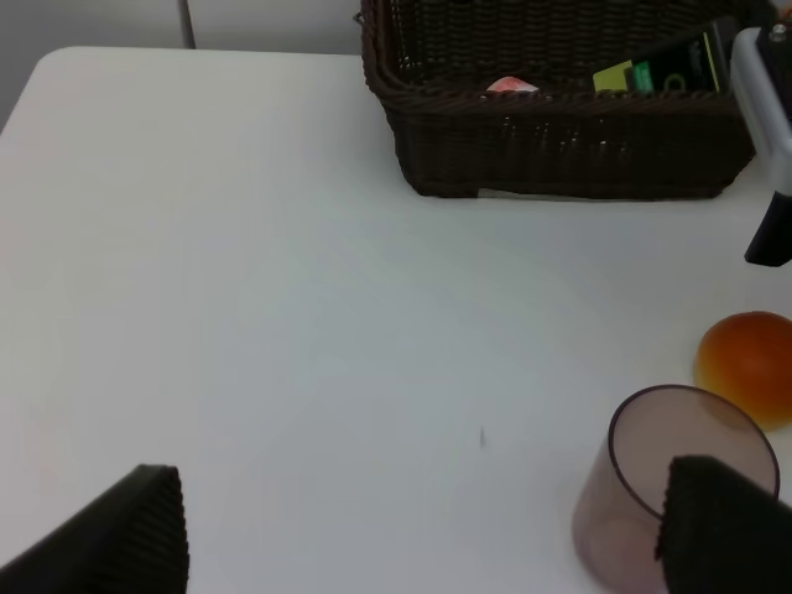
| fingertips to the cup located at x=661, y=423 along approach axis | 7.3 in |
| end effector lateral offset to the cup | Right: 4.5 in |
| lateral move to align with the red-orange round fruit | Right: 7.1 in |
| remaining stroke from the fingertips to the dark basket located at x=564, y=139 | 15.5 in |
